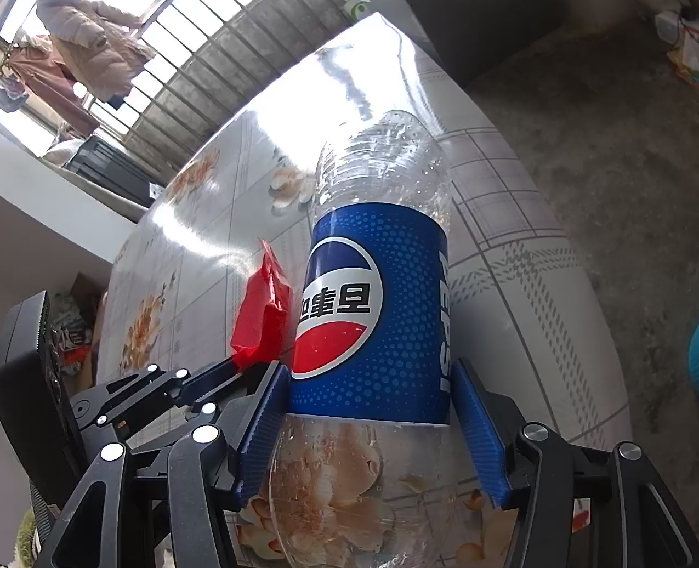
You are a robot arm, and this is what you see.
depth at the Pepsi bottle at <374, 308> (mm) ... 102
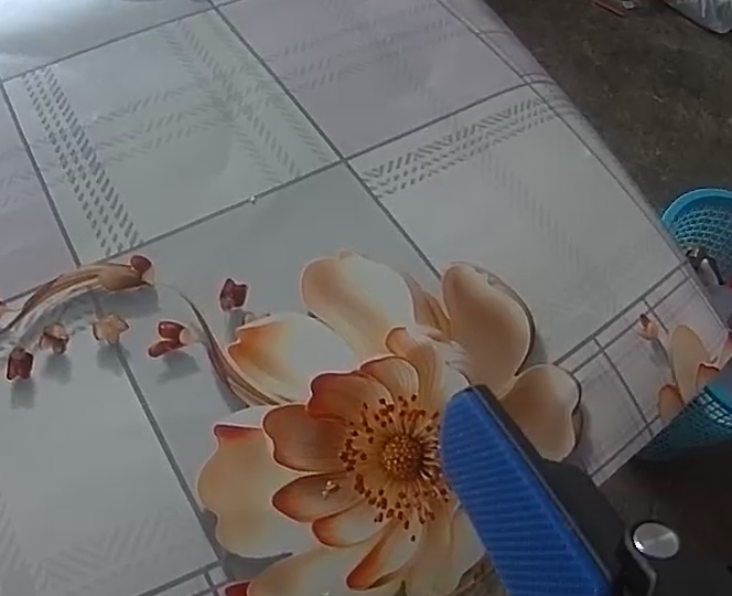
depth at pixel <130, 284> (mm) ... 197
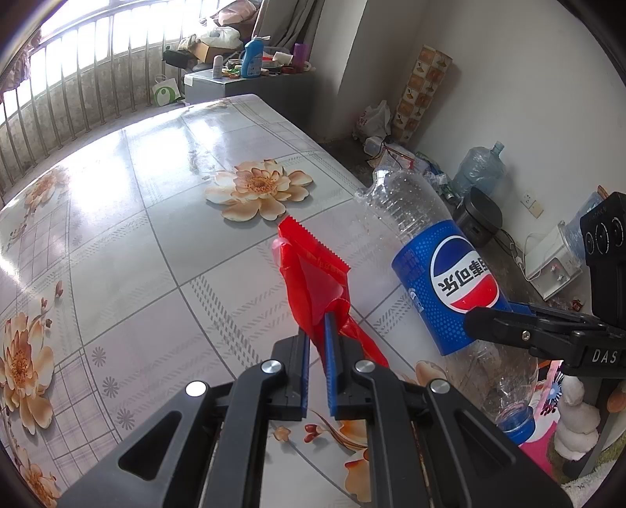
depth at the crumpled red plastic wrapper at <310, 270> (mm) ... 129
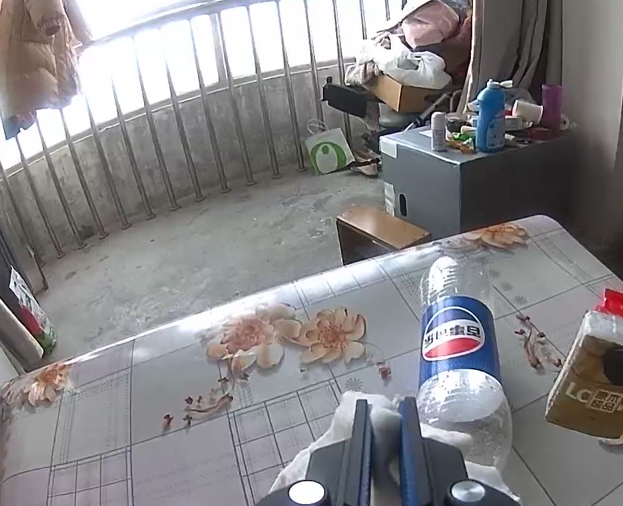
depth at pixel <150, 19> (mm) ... 1664
